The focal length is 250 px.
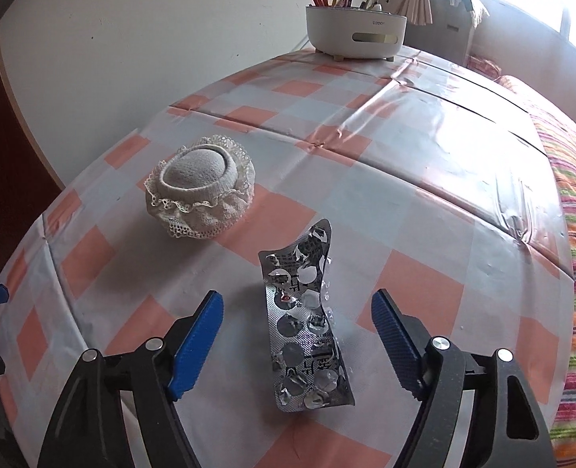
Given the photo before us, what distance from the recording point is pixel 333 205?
16.9cm

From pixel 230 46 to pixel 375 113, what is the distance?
531mm

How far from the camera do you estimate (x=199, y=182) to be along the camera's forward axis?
0.138m

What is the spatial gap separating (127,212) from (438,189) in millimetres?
267

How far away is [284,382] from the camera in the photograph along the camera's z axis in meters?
0.101

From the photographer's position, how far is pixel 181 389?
0.062 metres

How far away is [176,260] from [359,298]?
0.118 m

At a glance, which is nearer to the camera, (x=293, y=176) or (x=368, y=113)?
(x=293, y=176)

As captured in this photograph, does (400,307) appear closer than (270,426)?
No

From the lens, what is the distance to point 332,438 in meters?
0.086

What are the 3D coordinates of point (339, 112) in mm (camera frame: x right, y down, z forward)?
(57, -139, 250)

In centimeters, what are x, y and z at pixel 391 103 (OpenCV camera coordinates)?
(13.3, -17.0, 26.5)

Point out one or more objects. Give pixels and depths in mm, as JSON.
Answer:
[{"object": "tablecloth", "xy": [415, 195], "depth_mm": 171}, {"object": "white container", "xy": [355, 36], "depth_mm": 335}, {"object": "blister pack", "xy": [307, 327], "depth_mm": 118}]

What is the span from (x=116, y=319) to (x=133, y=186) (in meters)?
0.133

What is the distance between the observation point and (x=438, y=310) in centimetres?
11.9

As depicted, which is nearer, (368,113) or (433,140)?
(433,140)

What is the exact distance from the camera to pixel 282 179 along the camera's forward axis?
0.187m

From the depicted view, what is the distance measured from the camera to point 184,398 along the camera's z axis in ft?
0.331
